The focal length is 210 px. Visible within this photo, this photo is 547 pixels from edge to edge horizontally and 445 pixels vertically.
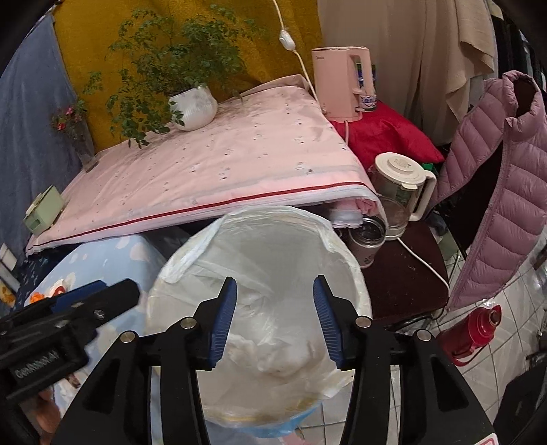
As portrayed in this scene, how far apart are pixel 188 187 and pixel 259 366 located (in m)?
0.339

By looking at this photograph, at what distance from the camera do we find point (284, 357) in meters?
0.325

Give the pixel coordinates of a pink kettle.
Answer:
(345, 81)

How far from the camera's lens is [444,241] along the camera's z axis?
831mm

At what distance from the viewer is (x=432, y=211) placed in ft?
2.468

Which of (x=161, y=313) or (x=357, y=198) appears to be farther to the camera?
(x=357, y=198)

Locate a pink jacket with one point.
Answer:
(505, 178)

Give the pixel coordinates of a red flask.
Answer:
[471, 328]

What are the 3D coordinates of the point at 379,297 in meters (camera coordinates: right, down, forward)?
(0.250, 0.161, 0.446)

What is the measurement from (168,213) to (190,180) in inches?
3.08

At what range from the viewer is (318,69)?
470mm

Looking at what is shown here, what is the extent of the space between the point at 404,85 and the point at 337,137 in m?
0.674

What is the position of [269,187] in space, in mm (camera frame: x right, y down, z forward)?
(-8, -59, 290)

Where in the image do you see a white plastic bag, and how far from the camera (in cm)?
(269, 223), 28.3 cm

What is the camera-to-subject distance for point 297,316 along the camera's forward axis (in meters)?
0.373

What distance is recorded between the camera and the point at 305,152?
13.51 inches

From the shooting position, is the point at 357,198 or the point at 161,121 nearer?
the point at 357,198

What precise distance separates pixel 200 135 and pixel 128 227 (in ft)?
1.111

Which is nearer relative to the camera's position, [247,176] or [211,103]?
[247,176]

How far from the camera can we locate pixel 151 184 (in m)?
0.387

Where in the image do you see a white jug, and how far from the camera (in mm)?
(400, 185), 408 mm

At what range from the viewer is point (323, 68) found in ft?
1.501
